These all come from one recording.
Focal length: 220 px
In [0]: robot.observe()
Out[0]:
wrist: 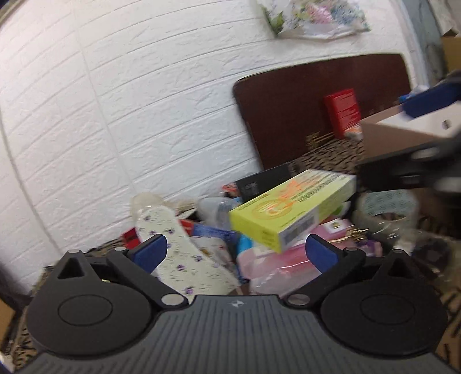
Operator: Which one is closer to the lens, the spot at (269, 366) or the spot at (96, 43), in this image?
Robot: the spot at (269, 366)
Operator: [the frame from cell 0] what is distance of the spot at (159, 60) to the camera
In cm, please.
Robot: 54.3 cm
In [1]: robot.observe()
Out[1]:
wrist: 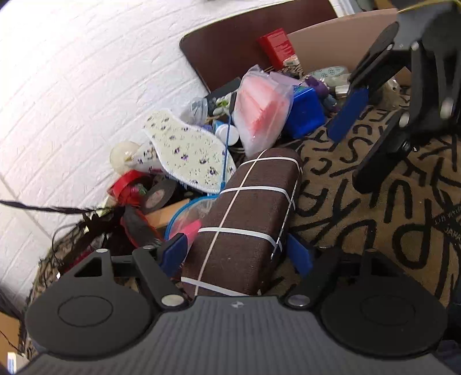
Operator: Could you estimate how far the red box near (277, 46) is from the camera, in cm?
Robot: 65.4 cm
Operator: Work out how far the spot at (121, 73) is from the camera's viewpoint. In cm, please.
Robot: 49.0 cm
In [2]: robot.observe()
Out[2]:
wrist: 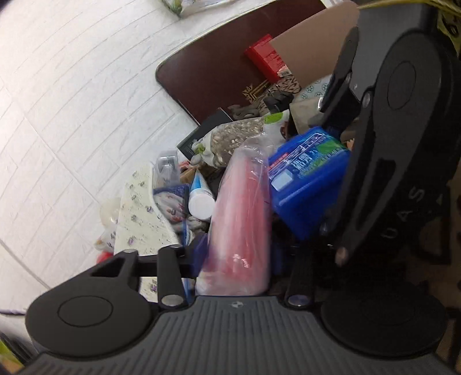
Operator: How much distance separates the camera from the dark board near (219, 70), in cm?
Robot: 58.1 cm
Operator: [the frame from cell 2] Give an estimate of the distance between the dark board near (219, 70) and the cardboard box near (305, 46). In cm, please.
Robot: 34.7 cm
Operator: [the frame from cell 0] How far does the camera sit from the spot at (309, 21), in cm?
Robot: 56.1 cm
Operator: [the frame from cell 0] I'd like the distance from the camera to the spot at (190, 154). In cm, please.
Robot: 65.8 cm
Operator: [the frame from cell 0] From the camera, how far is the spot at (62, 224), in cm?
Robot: 59.2 cm
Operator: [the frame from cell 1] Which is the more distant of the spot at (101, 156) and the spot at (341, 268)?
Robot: the spot at (101, 156)
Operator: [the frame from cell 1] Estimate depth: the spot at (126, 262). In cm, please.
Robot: 8.7 cm
